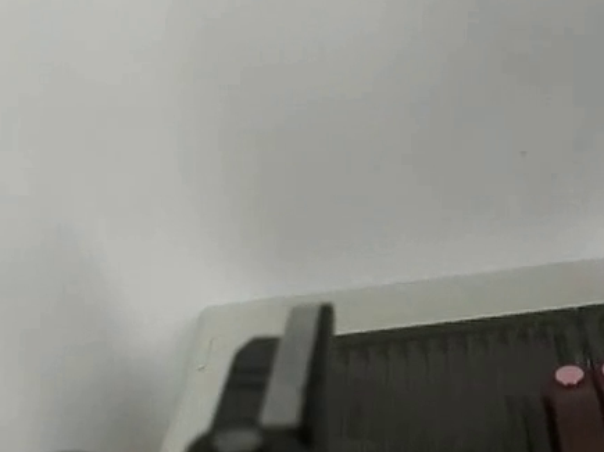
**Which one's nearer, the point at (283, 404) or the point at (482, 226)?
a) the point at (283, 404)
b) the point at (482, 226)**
a

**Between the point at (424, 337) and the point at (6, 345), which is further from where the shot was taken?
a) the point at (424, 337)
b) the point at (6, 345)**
b

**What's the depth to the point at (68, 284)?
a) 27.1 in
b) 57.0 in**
a

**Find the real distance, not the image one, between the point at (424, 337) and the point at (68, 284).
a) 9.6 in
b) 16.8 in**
a

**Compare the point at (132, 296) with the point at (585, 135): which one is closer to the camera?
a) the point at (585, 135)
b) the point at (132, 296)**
a

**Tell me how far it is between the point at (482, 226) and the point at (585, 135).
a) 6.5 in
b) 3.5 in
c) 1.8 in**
b

